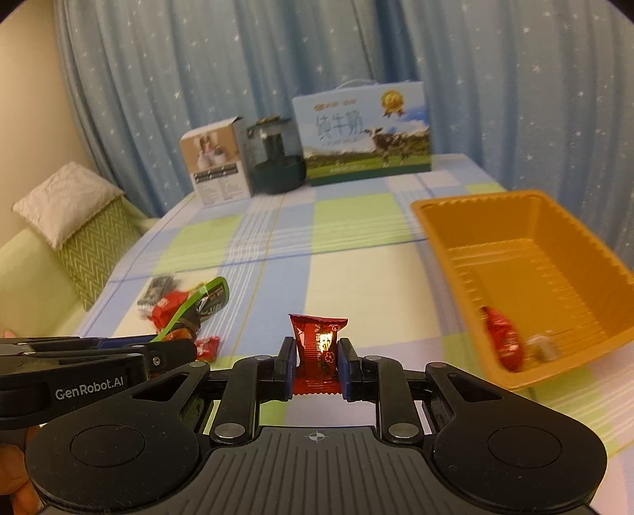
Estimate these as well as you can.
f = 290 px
Q1. What's the range from the camera to the cushion located at (67, 202), in cm?
A1. around 91.9cm

Q2. Give me the depth of the small red candy packet located at (318, 345). Report lengths in cm.
A2. around 14.3cm

Q3. Check whether the distance from the camera to the orange tray located at (523, 222) exceeds 74cm.
A3. no

Q4. Is the separation between the point at (554, 188) and the camera under 200cm?
A4. yes

Q5. Given the point at (395, 313) and the point at (133, 174), return the one farther from the camera.
A5. the point at (133, 174)

